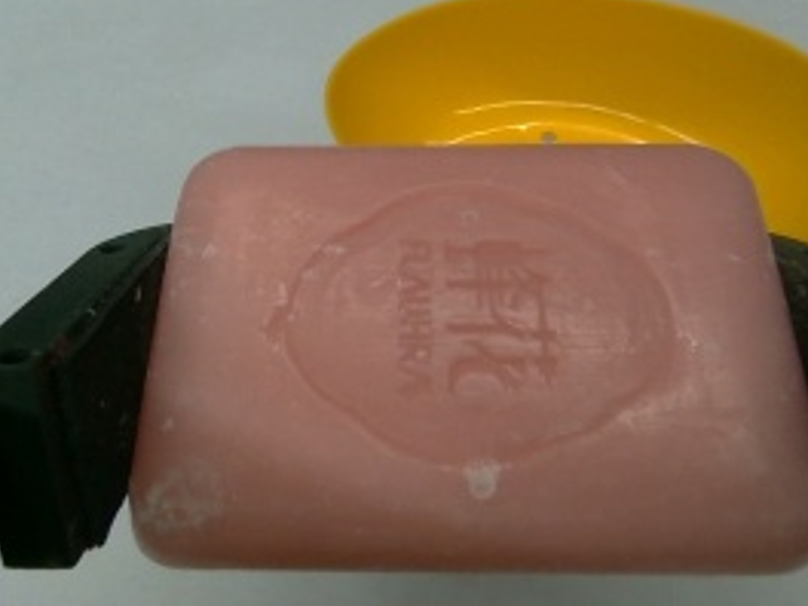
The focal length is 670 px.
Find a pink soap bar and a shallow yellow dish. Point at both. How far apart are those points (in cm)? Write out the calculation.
Pink soap bar: at (475, 381), depth: about 7.1 cm
Shallow yellow dish: at (543, 65), depth: about 17.9 cm
Gap across the image: about 6.9 cm
Depth gap = 17.9 - 7.1 = 10.8 cm
Distance = sqrt(gap across the image^2 + depth gap^2) = sqrt(6.9^2 + 10.8^2) = 12.8 cm
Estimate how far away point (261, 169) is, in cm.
8.5
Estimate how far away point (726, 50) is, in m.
0.16
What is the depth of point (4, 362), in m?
0.06
